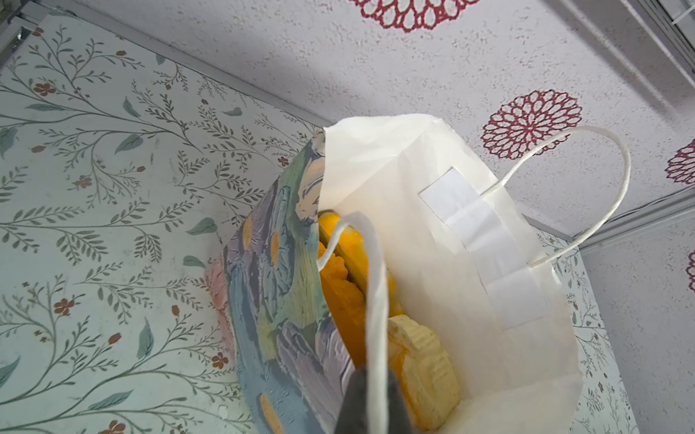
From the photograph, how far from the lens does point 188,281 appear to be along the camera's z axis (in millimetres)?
380

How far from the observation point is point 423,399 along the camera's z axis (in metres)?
0.275

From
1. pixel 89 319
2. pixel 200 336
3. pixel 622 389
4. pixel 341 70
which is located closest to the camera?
pixel 89 319

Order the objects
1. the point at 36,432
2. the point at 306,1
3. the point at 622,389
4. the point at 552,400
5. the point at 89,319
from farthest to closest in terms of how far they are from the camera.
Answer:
1. the point at 622,389
2. the point at 306,1
3. the point at 89,319
4. the point at 36,432
5. the point at 552,400

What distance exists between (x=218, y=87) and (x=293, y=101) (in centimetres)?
11.9

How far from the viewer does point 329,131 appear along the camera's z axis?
19.6 cm

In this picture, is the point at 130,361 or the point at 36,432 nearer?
the point at 36,432

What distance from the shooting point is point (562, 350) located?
0.758 ft

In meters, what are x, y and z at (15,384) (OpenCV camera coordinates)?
(-0.253, 0.119, 0.292)

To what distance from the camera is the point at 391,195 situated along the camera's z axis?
29.4 cm

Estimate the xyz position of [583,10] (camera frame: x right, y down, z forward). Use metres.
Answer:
(0.310, -0.255, 0.413)

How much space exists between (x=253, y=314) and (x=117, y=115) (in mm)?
307

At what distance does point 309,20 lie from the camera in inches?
17.56

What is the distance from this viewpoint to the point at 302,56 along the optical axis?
493mm

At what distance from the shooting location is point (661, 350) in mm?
730

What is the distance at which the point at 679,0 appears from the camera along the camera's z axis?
1.164ft

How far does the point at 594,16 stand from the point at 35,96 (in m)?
0.665

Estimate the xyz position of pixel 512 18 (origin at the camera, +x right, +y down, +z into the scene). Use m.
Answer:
(0.221, -0.250, 0.428)

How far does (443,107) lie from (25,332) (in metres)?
0.560

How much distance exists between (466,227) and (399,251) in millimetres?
69

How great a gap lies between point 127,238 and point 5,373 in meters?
0.126

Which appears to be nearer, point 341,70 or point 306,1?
point 306,1
